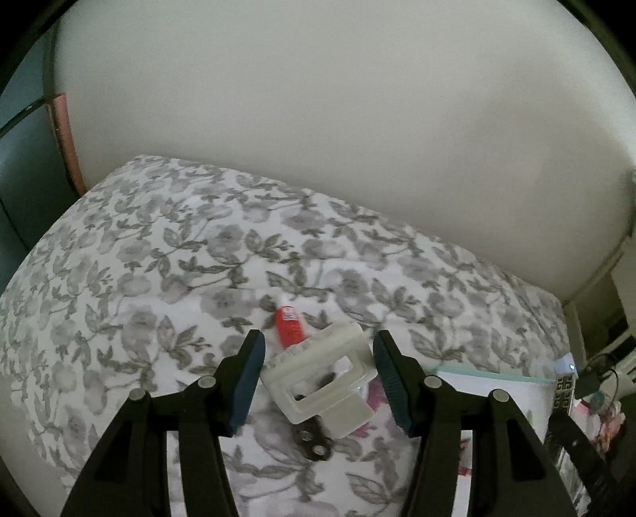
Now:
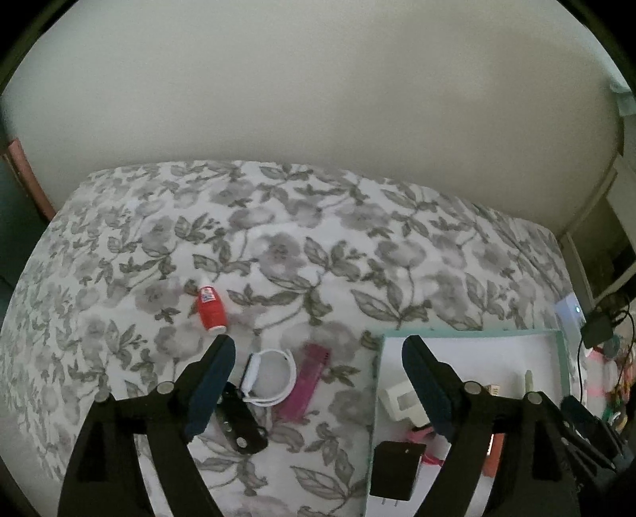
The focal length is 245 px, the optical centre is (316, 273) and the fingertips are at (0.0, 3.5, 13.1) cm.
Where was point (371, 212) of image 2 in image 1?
[425, 266]
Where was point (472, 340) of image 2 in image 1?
[490, 380]
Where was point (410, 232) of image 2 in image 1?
[452, 287]
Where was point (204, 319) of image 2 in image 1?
[282, 336]
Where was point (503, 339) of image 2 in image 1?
[512, 382]
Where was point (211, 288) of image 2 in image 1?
[292, 308]
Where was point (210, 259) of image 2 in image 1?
[285, 279]
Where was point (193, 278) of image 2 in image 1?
[270, 295]
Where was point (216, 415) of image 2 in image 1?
[292, 425]
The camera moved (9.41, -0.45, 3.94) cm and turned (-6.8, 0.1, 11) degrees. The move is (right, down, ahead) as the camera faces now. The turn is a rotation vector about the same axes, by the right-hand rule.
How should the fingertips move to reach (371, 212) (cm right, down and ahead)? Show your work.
Same point in image 1: (425, 266)
Lens distortion: too large to triangulate
Estimated depth ≈ 34.4 cm
Right of the camera ≈ 8.0 cm
Down from the camera ≈ -8.8 cm
From the fingertips = (right, down, depth) - fingertips = (8.0, -8.8, 34.4) - (0.0, 3.5, 13.1) = (8.0, -12.3, 21.3) cm
Is that point where the fingertips would close? no
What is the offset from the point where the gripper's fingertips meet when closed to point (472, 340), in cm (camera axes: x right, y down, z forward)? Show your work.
Same point in image 1: (490, 380)
Lens distortion: too large to triangulate
Estimated depth ≈ 23.4 cm
Right of the camera ≈ 18.0 cm
Down from the camera ≈ 7.7 cm
From the fingertips = (right, down, depth) - fingertips = (18.0, 7.7, 23.4) - (0.0, 3.5, 13.1) = (18.0, 4.2, 10.3) cm
Is that point where the fingertips would close? no
